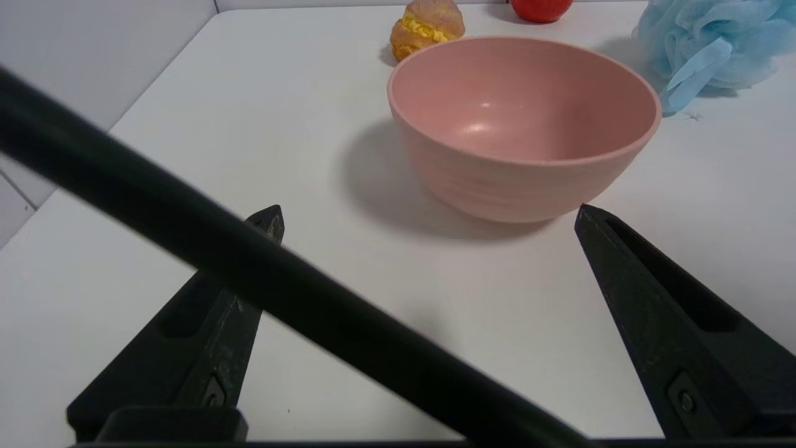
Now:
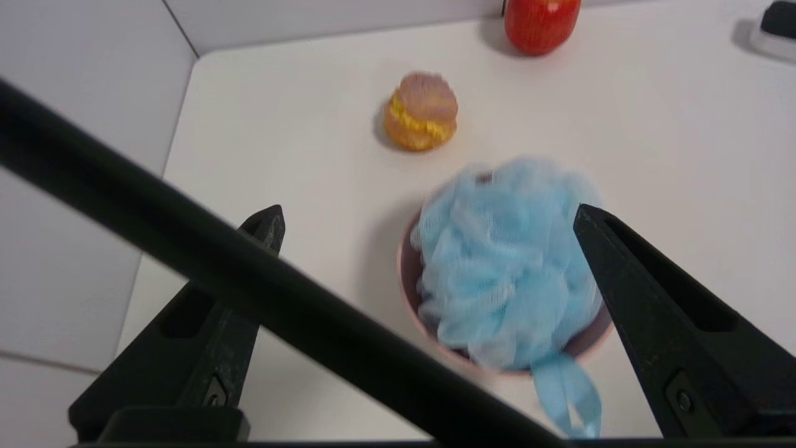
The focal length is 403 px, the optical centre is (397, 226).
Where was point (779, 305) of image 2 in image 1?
out of view
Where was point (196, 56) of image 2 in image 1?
[217, 11]
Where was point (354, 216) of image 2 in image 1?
[352, 108]
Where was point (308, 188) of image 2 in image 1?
[307, 89]
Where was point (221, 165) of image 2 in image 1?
[221, 72]
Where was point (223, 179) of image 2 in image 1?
[220, 81]
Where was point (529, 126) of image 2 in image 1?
hidden
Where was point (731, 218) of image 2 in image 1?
[754, 122]
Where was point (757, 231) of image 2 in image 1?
[785, 131]
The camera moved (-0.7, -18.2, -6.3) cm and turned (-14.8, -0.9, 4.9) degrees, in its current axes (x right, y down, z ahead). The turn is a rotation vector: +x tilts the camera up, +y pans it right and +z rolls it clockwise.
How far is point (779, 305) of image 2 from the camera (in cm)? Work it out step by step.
Same point in image 1: out of view, so can't triangulate
Estimated depth ≈ 30.7 cm
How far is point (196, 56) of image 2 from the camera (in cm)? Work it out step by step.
Same point in image 1: (217, 11)
Lens distortion: small
With the camera's turn undone = (217, 11) rotated by (14.8, 0.9, -4.9) degrees = (164, -124)
Shift in y = -124 − 56 = -180 px
Pixels from centre = -124 − 226 = -350 px
Depth = (focal length × move down − pixels from centre × move ahead) ÷ shift = (403 × (-18.2) − (-350) × (-6.3)) ÷ (-180) = (-7334.6 − 2205) ÷ (-180) = -9539.6 ÷ (-180) = 53.0 cm
